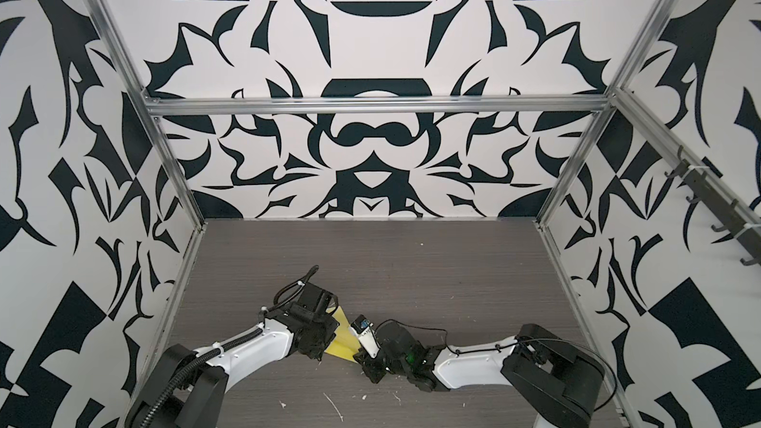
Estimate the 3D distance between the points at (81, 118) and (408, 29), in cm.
73.2
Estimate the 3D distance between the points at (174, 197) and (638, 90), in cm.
131.3
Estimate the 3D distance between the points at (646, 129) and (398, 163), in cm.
60.1
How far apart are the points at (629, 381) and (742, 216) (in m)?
0.47
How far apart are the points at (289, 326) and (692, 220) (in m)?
0.83
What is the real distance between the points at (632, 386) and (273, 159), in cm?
113.4
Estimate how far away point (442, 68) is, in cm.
89.7
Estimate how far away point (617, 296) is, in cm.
94.6
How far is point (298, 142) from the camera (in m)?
1.06
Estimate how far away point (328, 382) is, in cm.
89.6
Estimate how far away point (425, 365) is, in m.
0.68
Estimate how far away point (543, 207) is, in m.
1.25
